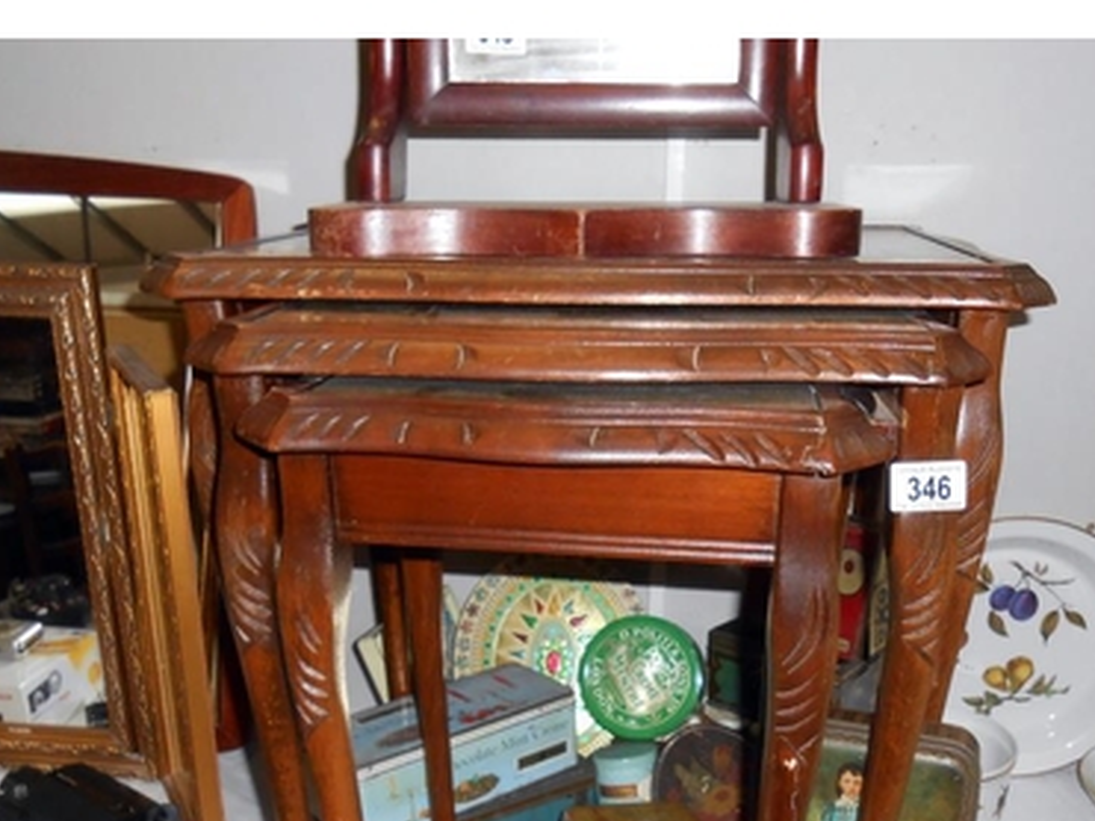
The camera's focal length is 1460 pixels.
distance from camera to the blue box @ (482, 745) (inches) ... 39.2
